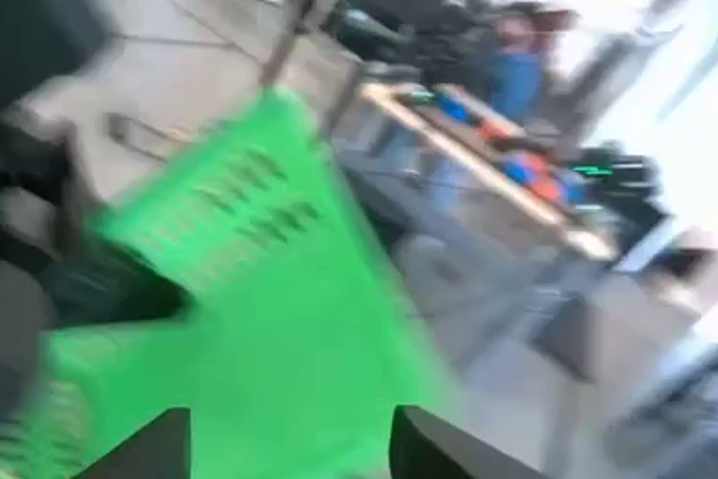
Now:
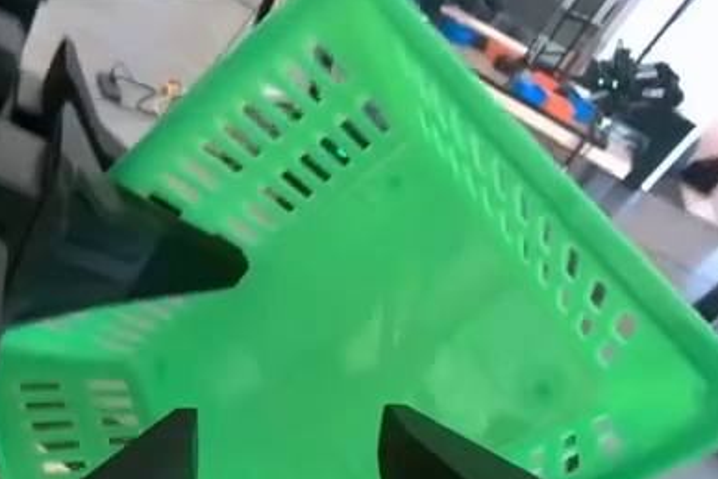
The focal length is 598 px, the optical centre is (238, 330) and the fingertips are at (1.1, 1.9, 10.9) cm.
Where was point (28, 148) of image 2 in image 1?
[42, 212]
